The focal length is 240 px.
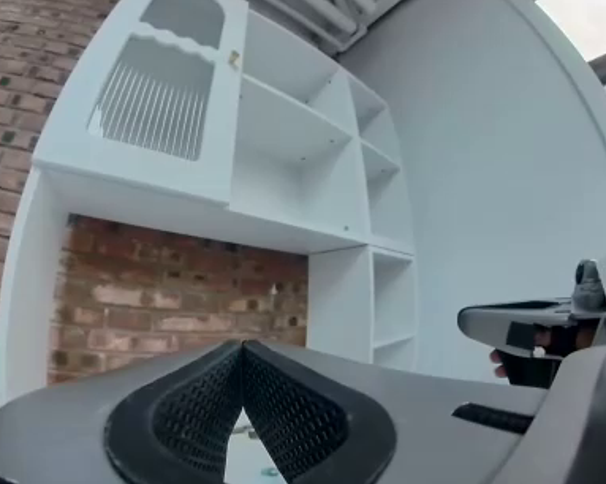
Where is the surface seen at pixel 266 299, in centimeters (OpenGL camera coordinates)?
(-11.2, -18.8, -76.3)

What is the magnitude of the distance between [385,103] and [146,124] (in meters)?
0.985

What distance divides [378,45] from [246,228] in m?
1.457

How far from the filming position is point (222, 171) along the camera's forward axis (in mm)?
358

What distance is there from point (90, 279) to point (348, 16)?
5.614 feet

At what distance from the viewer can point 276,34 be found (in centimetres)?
59.2

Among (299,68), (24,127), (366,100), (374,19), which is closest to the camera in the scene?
(24,127)

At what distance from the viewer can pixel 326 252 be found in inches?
29.09

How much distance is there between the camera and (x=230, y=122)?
383mm

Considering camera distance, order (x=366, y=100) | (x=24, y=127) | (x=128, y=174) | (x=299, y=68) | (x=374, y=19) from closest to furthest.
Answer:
(x=128, y=174)
(x=24, y=127)
(x=299, y=68)
(x=366, y=100)
(x=374, y=19)

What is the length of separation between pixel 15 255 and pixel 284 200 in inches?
27.58

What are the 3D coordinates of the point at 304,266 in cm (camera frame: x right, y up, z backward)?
(0.7, -9.0, -89.7)

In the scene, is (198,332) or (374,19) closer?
(198,332)

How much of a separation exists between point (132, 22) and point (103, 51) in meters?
0.107

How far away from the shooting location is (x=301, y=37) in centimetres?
119.8

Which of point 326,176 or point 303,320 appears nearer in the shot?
point 326,176

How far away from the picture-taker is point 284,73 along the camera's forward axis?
0.744 metres

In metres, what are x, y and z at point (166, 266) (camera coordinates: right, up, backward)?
(-0.350, -0.071, -0.558)

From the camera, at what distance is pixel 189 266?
0.601 meters

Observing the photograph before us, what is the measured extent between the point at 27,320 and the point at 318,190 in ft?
2.569

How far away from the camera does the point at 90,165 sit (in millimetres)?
221

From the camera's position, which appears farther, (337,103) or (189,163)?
(337,103)

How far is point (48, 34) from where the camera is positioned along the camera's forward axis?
0.313 m
